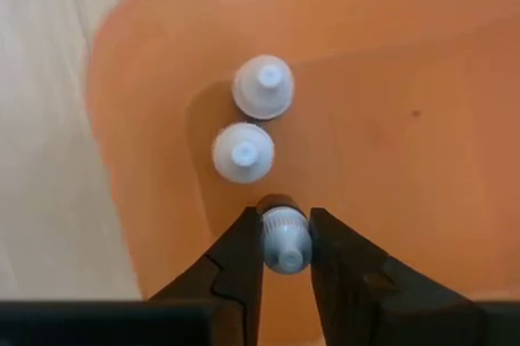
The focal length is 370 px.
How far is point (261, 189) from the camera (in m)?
0.137
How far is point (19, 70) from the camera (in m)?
0.130
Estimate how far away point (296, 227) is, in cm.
9.6
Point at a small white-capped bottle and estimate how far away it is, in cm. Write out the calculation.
Position in the image: (249, 163)
Edge pixels: (243, 123), (243, 183)
Apparent span = 183 − 123 = 60 px
Real span ≈ 2.0 cm
Depth = focal length × real span / apparent span = 370 × 2.0 / 60 = 12.3 cm
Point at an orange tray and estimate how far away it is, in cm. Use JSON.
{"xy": [442, 136], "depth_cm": 14.3}
